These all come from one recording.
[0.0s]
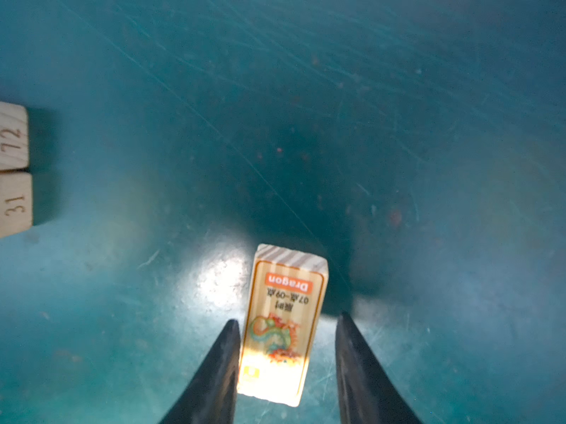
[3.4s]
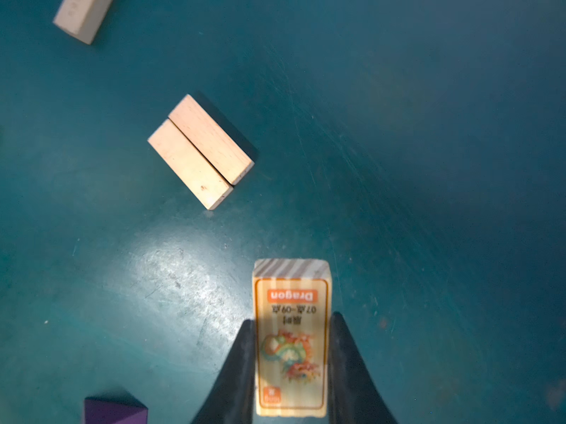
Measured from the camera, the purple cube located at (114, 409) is 8 inches away.
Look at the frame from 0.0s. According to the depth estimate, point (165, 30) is 3 inches from the camera.
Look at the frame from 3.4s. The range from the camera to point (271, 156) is 8 inches.
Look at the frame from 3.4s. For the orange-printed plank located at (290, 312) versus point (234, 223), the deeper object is point (234, 223).
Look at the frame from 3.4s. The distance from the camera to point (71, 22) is 8 inches.
